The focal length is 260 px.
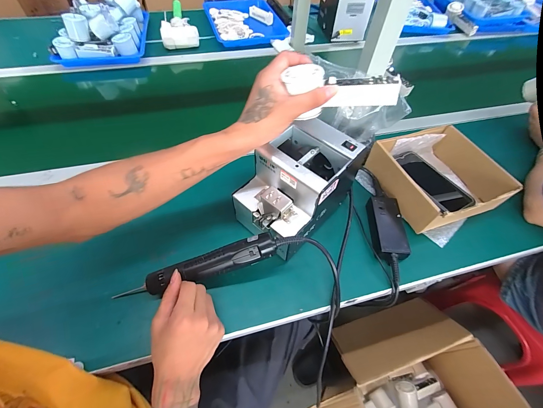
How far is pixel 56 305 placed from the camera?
1.262ft

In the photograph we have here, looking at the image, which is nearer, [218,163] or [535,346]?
[218,163]

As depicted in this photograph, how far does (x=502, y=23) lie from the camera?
41.74 inches

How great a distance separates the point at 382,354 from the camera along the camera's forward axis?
0.671 metres

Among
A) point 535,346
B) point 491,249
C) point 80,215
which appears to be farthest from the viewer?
point 535,346

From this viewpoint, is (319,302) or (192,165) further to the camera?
(319,302)

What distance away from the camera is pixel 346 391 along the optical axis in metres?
0.627

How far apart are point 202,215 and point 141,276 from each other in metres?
0.143

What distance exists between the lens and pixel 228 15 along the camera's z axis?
1002mm

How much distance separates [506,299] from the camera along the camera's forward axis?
2.334 feet

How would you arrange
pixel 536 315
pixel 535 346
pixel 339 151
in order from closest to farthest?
pixel 339 151 → pixel 536 315 → pixel 535 346

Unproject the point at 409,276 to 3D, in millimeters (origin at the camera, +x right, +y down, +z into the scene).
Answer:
(231, 121, 434)

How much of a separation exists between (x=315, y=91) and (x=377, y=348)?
0.676 meters

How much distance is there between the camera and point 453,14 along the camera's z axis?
105.0cm

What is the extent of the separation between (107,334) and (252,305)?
0.681 ft

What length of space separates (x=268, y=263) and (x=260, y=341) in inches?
8.22

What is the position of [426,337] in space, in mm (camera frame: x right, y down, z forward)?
(413, 355, 689)

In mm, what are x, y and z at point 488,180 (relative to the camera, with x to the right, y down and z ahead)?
(441, -48, 527)

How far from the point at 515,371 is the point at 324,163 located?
94.5 centimetres

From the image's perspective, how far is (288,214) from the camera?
0.396 metres

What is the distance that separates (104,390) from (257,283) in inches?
10.25

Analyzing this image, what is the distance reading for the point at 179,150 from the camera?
334 millimetres

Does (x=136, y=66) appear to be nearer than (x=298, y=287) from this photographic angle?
No
